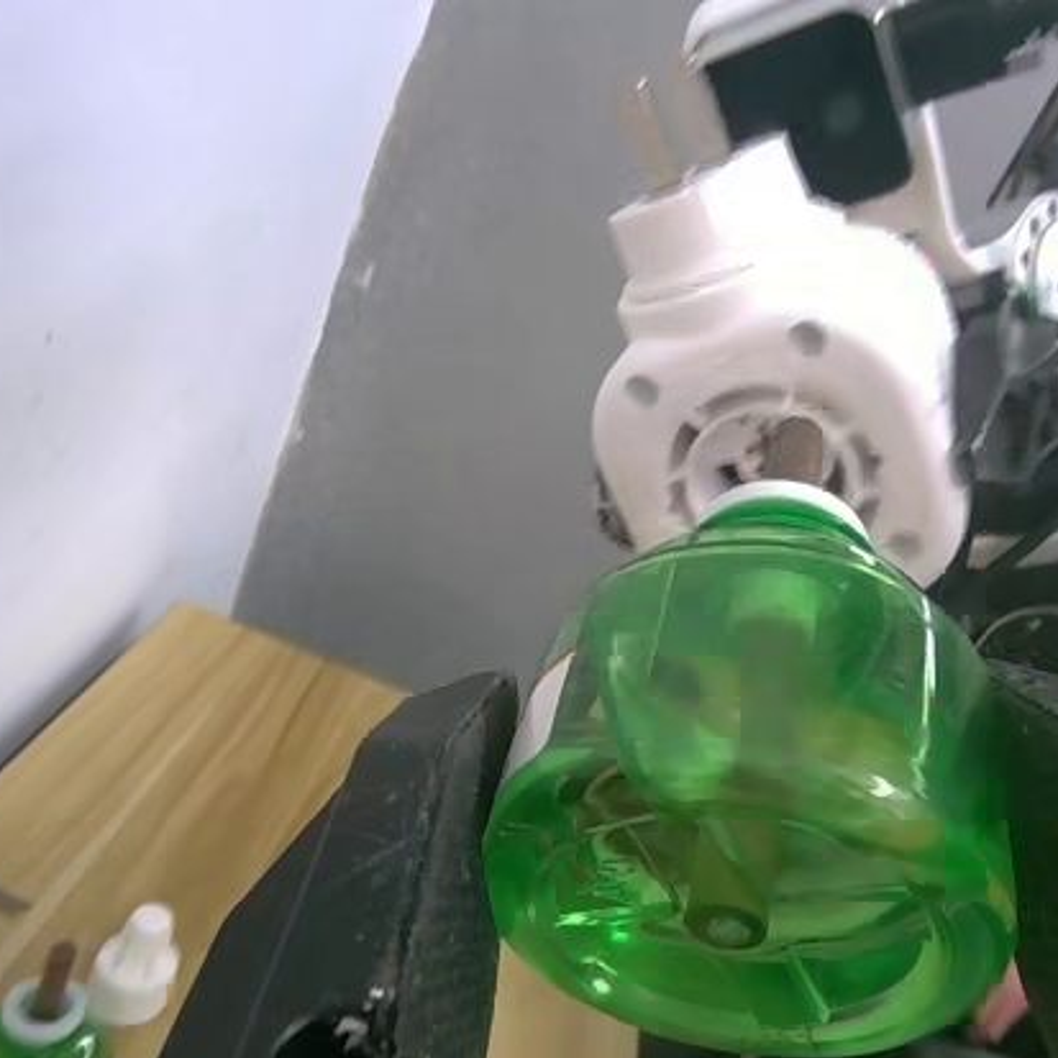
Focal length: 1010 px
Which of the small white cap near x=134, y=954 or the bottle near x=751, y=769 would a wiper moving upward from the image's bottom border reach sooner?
The small white cap.

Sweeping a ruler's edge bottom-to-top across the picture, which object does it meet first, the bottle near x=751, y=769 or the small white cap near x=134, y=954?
The small white cap.

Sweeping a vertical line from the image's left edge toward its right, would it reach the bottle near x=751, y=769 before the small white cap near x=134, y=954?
No.

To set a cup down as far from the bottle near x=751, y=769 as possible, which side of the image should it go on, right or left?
Left.

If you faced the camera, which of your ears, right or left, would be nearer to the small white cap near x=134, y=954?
Right.

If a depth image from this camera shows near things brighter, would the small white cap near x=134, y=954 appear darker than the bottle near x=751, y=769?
Yes.

